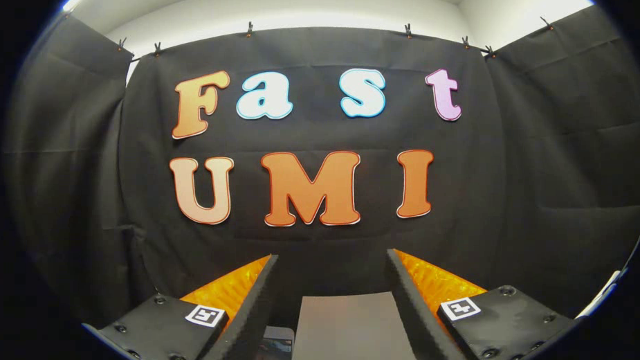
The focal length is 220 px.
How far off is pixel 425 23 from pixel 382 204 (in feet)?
6.765

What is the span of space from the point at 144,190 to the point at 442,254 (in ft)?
4.707

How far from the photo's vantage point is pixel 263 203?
0.841m

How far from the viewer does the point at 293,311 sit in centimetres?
86.1

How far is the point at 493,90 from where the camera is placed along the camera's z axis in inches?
35.52

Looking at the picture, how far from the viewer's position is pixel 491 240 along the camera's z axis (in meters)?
0.894

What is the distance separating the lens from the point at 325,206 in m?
0.848

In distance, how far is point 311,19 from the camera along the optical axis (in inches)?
53.39

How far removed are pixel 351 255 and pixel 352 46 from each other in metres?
1.076

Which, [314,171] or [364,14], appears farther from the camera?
[364,14]

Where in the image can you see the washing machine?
(355,347)

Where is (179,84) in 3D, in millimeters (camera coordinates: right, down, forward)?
(-699, -511, 825)

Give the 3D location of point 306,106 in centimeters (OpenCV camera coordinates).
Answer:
(-5.8, -33.3, 84.7)

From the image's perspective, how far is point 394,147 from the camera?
33.74 inches

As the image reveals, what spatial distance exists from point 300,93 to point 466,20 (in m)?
2.551

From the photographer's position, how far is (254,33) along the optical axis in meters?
0.849

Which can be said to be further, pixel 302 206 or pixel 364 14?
pixel 364 14
